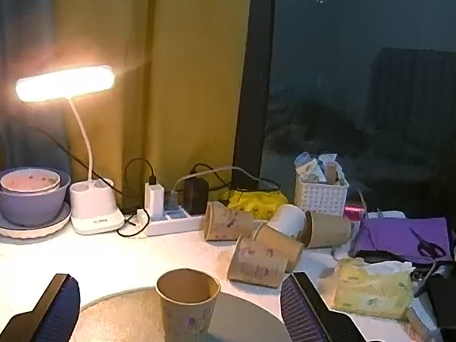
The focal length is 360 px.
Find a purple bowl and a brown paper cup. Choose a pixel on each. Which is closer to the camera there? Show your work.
Purple bowl: pixel (28, 196), depth: about 61.3 cm
Brown paper cup: pixel (188, 308), depth: about 36.5 cm
Comparison: 36.5 < 61.3
Answer: brown paper cup
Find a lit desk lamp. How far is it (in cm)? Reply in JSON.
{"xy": [65, 83], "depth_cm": 51.5}
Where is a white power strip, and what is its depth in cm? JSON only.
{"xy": [167, 223], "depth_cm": 68.9}
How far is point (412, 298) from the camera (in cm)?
41.9
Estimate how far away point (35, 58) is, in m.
0.645
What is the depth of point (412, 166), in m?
1.029
